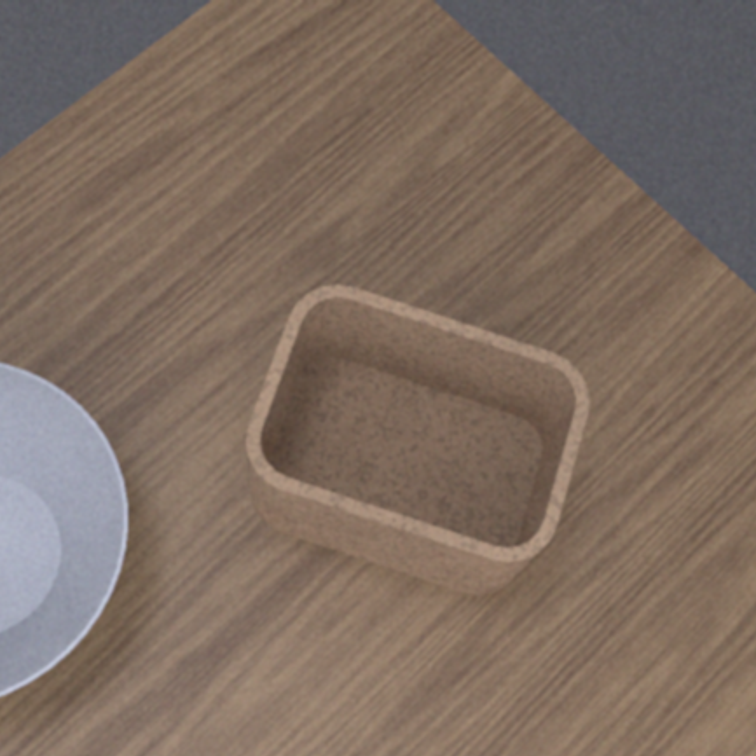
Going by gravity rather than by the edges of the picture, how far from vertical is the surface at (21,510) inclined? 90°
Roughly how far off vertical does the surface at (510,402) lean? 0°
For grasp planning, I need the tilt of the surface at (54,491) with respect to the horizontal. 46°
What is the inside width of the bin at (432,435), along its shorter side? 0.062 m
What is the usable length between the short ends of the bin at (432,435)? 0.090 m
